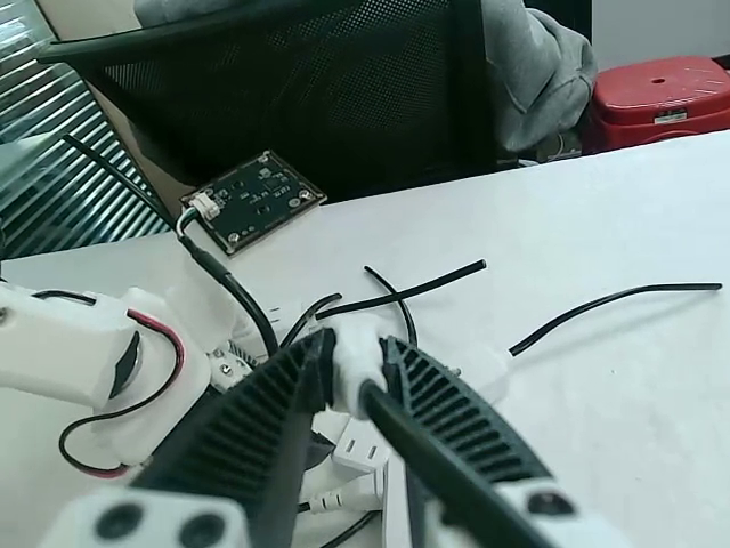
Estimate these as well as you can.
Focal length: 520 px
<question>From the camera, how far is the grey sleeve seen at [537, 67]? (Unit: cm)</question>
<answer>Maybe 54.2 cm.</answer>
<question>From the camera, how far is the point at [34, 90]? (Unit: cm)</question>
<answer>Maybe 80.6 cm.</answer>
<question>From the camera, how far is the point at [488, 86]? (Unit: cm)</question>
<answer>Maybe 55.2 cm.</answer>
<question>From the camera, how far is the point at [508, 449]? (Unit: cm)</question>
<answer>Maybe 8.9 cm.</answer>
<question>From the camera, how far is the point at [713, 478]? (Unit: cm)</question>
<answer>Maybe 22.1 cm.</answer>
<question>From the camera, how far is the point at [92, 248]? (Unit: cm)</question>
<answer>Maybe 56.8 cm.</answer>
